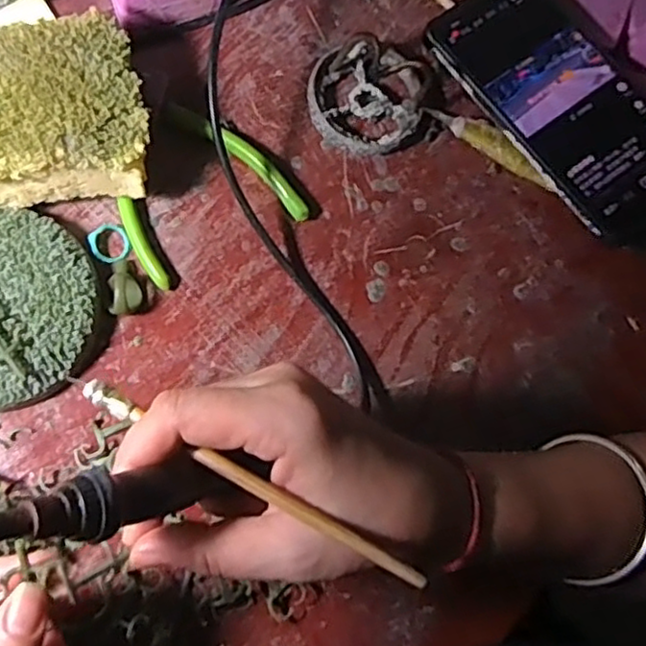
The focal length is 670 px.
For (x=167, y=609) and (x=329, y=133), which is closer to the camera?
(x=167, y=609)

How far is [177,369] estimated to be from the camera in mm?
353

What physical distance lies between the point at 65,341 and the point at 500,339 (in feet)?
0.781

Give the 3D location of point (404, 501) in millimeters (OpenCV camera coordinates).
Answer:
(26, 63, 254)

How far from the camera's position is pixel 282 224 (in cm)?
38.2

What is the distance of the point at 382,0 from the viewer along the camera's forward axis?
16.81 inches

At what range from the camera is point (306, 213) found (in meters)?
0.380

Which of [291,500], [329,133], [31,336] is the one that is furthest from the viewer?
[329,133]

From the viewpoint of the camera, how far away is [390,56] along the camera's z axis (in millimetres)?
410

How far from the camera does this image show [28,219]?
12.98 inches

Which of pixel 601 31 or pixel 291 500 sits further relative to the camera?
pixel 601 31

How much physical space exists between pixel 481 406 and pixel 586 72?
20.0cm

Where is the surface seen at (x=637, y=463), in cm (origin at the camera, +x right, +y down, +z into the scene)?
(13.4, 6.0, 33.5)

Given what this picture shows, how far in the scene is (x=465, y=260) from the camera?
1.326 feet

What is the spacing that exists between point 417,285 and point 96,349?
182 mm

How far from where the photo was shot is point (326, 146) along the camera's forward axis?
39.8cm

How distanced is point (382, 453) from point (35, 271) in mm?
195

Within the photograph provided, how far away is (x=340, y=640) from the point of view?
346 mm

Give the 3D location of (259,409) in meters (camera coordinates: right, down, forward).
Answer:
(-0.024, 0.030, 0.237)

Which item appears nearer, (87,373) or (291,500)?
(291,500)

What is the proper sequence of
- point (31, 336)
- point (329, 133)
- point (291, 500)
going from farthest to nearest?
point (329, 133) > point (31, 336) > point (291, 500)

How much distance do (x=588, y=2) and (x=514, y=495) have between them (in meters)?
0.312
